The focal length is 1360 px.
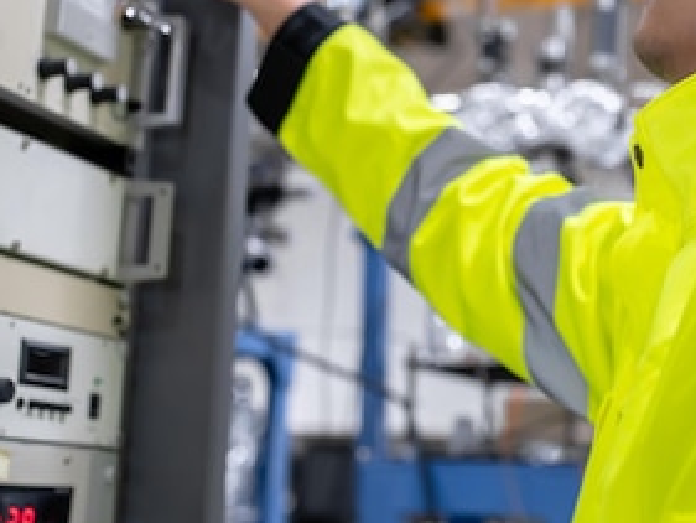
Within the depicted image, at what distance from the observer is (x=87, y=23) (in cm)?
137

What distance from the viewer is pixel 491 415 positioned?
3.37m

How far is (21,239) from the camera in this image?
131 centimetres

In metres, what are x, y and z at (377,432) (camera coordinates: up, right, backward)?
(-0.44, 0.08, -3.58)

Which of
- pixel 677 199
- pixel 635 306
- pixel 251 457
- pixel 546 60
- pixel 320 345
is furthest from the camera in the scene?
pixel 320 345

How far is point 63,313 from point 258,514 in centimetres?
268

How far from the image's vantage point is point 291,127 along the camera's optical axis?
58.5 inches

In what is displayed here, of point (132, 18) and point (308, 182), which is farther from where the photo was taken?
point (308, 182)

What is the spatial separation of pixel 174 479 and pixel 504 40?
2.24 meters

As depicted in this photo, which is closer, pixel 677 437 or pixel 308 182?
pixel 677 437

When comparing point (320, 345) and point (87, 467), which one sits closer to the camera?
point (87, 467)

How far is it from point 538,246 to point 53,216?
48 cm

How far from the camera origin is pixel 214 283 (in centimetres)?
147

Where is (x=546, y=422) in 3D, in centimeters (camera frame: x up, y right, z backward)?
(-46, 57, -391)

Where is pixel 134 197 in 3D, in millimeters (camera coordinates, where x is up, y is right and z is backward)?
(70, -227, -1492)

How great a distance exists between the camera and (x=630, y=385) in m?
0.91

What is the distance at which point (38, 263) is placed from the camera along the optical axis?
1.35 metres

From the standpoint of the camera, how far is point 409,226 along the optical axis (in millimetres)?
1475

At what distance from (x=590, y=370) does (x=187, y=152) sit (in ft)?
1.65

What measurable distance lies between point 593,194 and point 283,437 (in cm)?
259

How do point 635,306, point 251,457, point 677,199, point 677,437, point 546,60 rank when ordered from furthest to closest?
point 251,457
point 546,60
point 635,306
point 677,199
point 677,437

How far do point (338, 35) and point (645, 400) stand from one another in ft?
2.40

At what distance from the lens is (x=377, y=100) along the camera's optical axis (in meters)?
1.47
